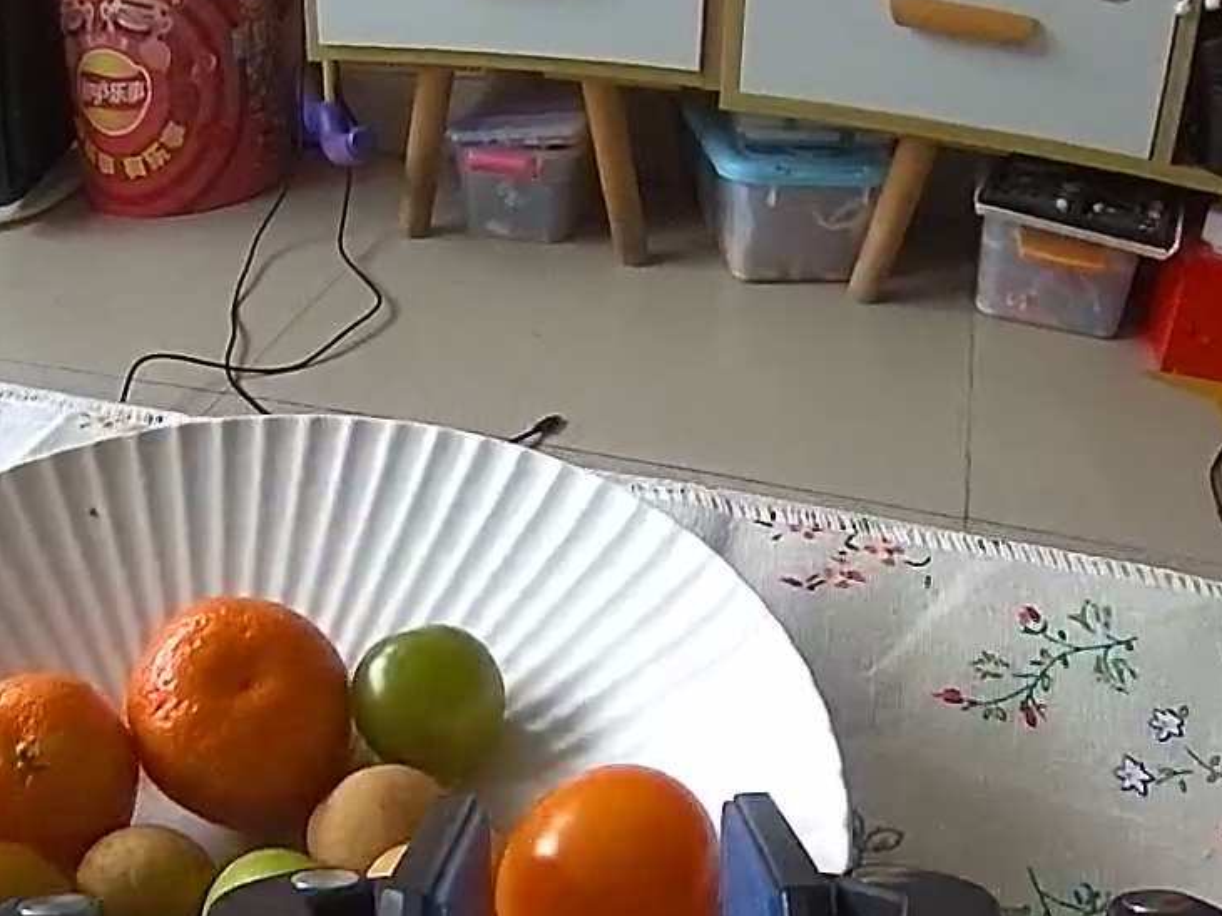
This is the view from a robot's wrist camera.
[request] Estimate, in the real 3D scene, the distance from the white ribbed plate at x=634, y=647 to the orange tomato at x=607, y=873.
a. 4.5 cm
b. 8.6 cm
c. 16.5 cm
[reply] b. 8.6 cm
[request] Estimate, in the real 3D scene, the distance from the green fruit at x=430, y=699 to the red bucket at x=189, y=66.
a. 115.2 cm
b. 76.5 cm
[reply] a. 115.2 cm
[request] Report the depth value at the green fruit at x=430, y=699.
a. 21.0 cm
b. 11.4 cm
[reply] a. 21.0 cm
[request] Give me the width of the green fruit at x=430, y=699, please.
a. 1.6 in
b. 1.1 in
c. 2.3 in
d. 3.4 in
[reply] b. 1.1 in
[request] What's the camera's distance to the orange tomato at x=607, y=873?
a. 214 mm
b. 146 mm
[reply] b. 146 mm
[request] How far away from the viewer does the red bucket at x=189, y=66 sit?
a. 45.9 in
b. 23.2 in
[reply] a. 45.9 in
